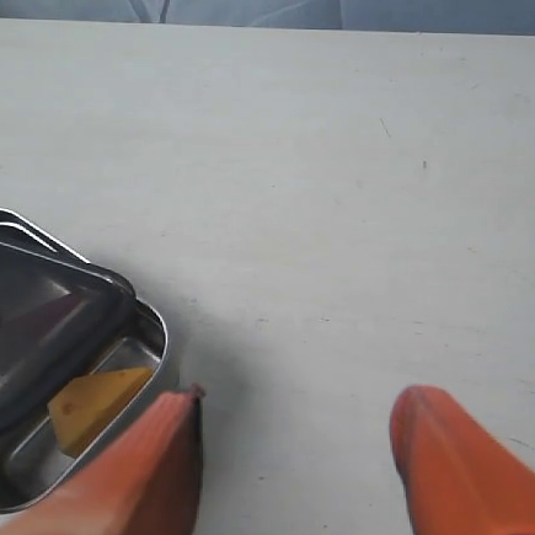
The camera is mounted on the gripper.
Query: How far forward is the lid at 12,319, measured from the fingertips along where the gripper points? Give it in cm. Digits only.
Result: 24.5
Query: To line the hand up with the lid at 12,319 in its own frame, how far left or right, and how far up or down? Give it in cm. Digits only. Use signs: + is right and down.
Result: -18.0, 8.8
